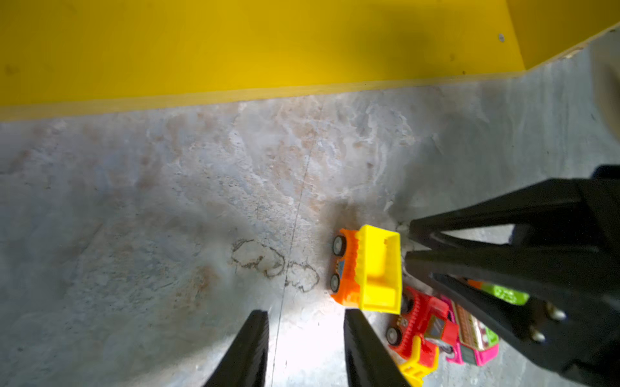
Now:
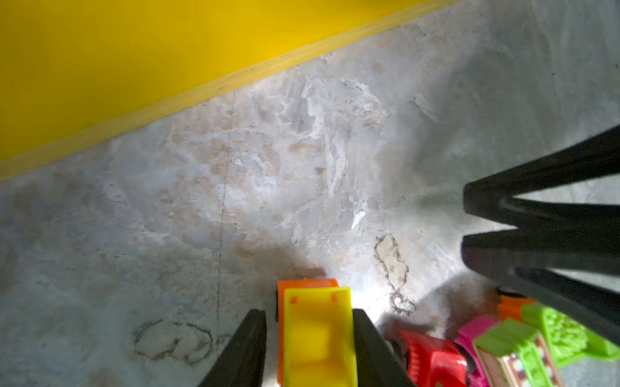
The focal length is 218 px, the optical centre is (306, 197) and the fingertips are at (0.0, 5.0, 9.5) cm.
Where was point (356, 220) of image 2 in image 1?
[387, 206]
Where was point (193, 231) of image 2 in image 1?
[284, 183]
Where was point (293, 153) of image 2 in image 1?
[354, 149]
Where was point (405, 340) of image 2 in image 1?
[411, 293]
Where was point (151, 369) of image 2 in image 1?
[241, 274]
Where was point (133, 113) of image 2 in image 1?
[264, 88]
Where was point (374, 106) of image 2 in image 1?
[408, 133]
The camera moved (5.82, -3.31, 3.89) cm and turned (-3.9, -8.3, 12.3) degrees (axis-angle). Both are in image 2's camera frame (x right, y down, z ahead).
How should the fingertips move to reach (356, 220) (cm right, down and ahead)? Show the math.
In image 1: (387, 206)
Lens distortion: small
Without the rotation = (387, 206) rotated by (3.9, 8.3, -12.3) degrees = (424, 169)
Disparity in x = 424 - 356 = 68 px
Pixels from centre = 424 - 306 = 118 px
Depth = (focal length * move right - pixels from centre * move ahead) / disparity = (218 * 5.82 - 118 * 3.89) / 68 = (1268.76 - 459.02) / 68 = 809.74 / 68 = 11.9 cm
Right of the camera = (x - centre x) * depth / focal length = (356 - 306) * 11.9 / 218 = 2.7 cm
Down from the camera = (y - centre y) * depth / focal length = (220 - 197) * 11.9 / 218 = 1.3 cm
Offset = (right, down, depth) - fingertips = (2.7, 1.3, 11.9) - (0.0, 5.0, 9.5) = (2.7, -3.7, 2.4) cm
Between the fingers? no
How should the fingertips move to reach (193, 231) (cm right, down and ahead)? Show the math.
In image 1: (284, 183)
Lens distortion: small
Without the rotation = (284, 183) rotated by (3.9, 8.3, -12.3) degrees = (311, 170)
Disparity in x = 311 - 193 = 118 px
Pixels from centre = 311 - 306 = 5 px
Depth = (focal length * move right - pixels from centre * move ahead) / disparity = (218 * 5.82 - 5 * 3.89) / 118 = (1268.76 - 19.45) / 118 = 1249.31 / 118 = 10.6 cm
Right of the camera = (x - centre x) * depth / focal length = (193 - 306) * 10.6 / 218 = -5.5 cm
Down from the camera = (y - centre y) * depth / focal length = (231 - 197) * 10.6 / 218 = 1.7 cm
Offset = (right, down, depth) - fingertips = (-5.5, 1.7, 10.6) - (0.0, 5.0, 9.5) = (-5.5, -3.3, 1.1) cm
Between the fingers? no
